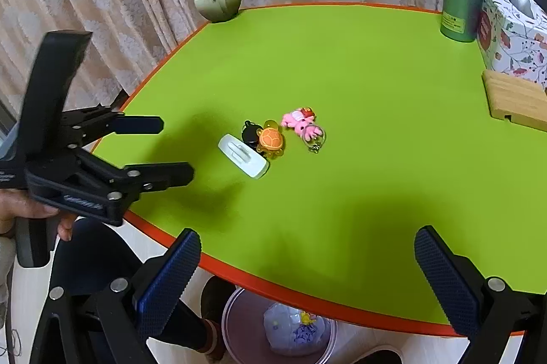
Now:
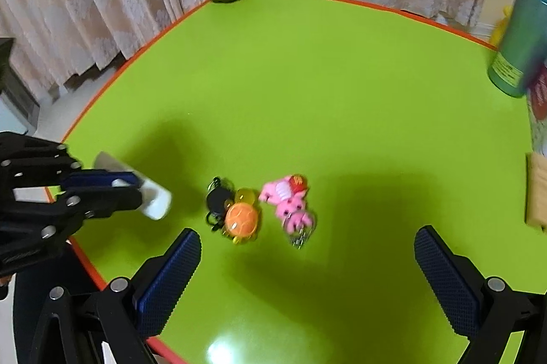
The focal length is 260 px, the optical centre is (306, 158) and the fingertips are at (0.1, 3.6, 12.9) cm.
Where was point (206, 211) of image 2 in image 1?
[241, 146]
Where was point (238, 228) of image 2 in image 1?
[270, 143]
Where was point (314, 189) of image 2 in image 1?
[319, 117]
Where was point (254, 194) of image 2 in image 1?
[276, 124]
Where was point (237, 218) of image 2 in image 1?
[268, 135]
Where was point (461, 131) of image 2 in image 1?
[423, 68]
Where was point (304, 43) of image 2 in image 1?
[294, 37]
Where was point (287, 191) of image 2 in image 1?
[300, 115]
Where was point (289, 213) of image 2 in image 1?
[304, 127]
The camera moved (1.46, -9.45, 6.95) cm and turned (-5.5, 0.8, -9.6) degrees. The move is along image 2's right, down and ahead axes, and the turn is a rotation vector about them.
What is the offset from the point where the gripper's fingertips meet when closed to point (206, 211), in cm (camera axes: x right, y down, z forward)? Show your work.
Match in image 1: (241, 146)
Lens distortion: small
Without the rotation = (241, 146) rotated by (5.5, -0.8, 9.6) degrees = (241, 110)
Shift in y = 110 - 211 = -101 px
Pixels from centre = 110 - 158 = -48 px
Depth = (focal length * move down - pixels from centre * move ahead) / shift = (260 * (-9.45) - (-48) * 6.95) / (-101) = (-2457 - (-333.6)) / (-101) = -2123.4 / (-101) = 21.0 cm
Right of the camera ~ -8.7 cm
Down from the camera ~ 4.7 cm
From the fingertips = (right, down, depth) - fingertips = (-8.7, 4.7, 21.0) - (0.1, 3.6, 12.9) = (-8.8, 1.1, 8.1) cm
Between the fingers? no
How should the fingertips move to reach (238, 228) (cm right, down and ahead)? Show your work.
Match in image 1: (270, 143)
Lens distortion: small
Without the rotation = (270, 143) rotated by (5.5, -0.8, 9.6) degrees = (271, 112)
Shift in y = 112 - 228 = -116 px
Pixels from centre = 112 - 158 = -46 px
Depth = (focal length * move down - pixels from centre * move ahead) / shift = (260 * (-9.45) - (-46) * 6.95) / (-116) = (-2457 - (-319.7)) / (-116) = -2137.3 / (-116) = 18.4 cm
Right of the camera ~ -5.0 cm
Down from the camera ~ 5.3 cm
From the fingertips = (right, down, depth) - fingertips = (-5.0, 5.3, 18.4) - (0.1, 3.6, 12.9) = (-5.1, 1.7, 5.5) cm
Between the fingers? no
